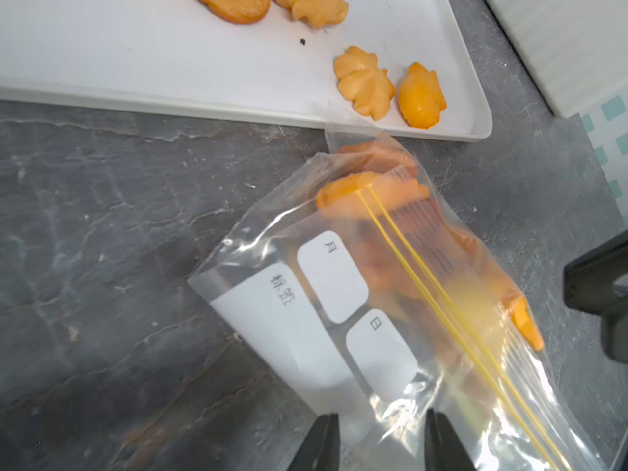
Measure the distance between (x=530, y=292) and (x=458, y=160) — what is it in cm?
11.5

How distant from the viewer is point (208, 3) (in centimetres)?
16.4

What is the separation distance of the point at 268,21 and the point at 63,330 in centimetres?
15.9

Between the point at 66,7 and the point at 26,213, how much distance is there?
0.073m

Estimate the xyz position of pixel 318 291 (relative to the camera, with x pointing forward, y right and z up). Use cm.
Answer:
(10.6, 0.2, -1.7)

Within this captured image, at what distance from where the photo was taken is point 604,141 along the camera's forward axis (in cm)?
48.3

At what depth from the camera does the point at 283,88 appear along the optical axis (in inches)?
6.91

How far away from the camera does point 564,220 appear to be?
1.035 feet

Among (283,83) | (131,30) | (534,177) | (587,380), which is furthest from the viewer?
(534,177)

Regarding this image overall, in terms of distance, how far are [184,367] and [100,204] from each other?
57 mm

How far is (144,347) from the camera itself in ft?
0.378

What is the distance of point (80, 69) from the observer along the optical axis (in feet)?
0.437

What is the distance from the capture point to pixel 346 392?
0.334ft

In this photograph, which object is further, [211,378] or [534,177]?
[534,177]

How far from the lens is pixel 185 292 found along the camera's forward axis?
0.126 m

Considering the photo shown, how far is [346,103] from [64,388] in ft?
0.554

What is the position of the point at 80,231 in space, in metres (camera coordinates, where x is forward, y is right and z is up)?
(0.119, -0.070, 0.001)

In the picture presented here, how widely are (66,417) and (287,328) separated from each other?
62 millimetres

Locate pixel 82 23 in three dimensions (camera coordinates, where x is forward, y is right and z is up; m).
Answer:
(0.138, -0.080, 0.070)

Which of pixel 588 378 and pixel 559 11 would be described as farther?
pixel 559 11

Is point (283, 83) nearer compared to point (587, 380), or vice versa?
point (283, 83)

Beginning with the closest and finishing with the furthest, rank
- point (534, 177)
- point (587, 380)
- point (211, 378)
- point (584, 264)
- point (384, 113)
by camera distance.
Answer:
1. point (584, 264)
2. point (211, 378)
3. point (384, 113)
4. point (587, 380)
5. point (534, 177)

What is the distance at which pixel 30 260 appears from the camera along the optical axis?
11.1cm
